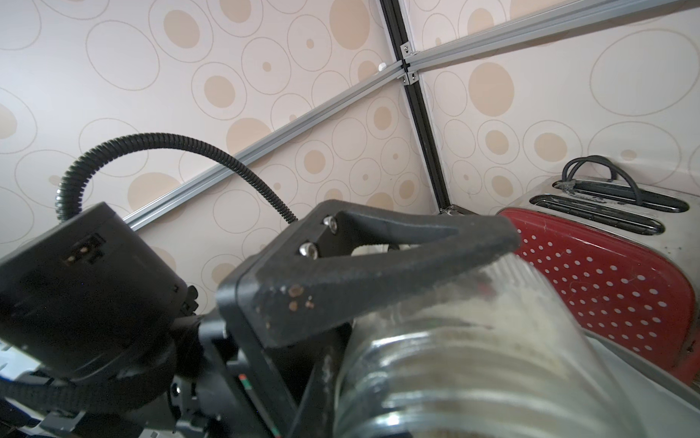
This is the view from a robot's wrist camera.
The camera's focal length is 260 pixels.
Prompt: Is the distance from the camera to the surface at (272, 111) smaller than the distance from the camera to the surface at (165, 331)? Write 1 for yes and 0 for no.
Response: 0

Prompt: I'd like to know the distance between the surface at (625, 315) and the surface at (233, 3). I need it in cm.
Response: 79.6 cm.

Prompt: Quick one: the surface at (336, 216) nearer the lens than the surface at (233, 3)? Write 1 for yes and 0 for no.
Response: 1

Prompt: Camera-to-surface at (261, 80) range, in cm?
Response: 55.7 cm.

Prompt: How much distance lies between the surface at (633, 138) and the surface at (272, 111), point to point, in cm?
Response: 64.7 cm.

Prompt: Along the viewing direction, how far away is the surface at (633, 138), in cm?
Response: 37.8 cm.

